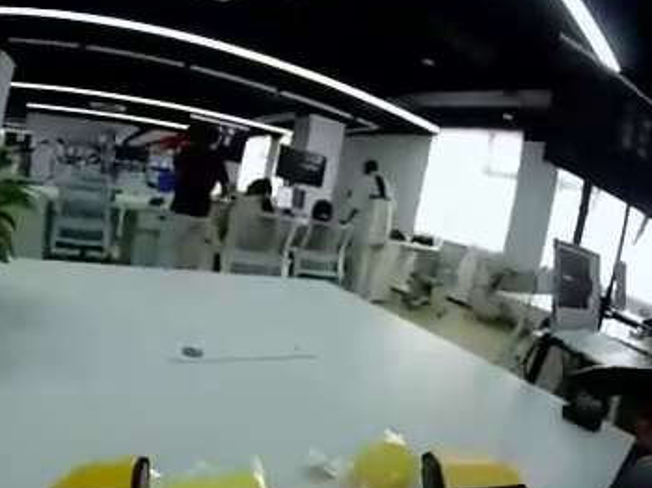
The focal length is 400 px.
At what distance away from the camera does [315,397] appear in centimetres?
58.1

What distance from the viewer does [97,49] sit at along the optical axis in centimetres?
431.1

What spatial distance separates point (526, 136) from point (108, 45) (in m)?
5.965

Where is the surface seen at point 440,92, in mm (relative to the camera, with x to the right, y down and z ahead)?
(1557, -2038, 4869)

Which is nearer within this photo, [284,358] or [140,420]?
[140,420]

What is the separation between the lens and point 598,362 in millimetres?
741

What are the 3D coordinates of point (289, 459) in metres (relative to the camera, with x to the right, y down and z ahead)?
(-0.038, 0.251, 0.411)

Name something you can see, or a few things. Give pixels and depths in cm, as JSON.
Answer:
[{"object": "white table", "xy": [56, 388], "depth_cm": 40.4}]

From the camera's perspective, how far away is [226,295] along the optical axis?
3.410ft

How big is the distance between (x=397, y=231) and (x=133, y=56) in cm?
448.4

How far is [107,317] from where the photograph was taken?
68.6 cm

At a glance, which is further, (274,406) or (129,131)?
(129,131)

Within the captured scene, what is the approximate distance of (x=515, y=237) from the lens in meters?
4.971

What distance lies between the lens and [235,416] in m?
0.479

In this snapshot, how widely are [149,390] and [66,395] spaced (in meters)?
0.122

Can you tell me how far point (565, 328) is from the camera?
36.34 inches

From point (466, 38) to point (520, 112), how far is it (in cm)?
163.8

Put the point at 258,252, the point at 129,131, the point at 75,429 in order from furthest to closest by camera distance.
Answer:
the point at 129,131 > the point at 258,252 > the point at 75,429
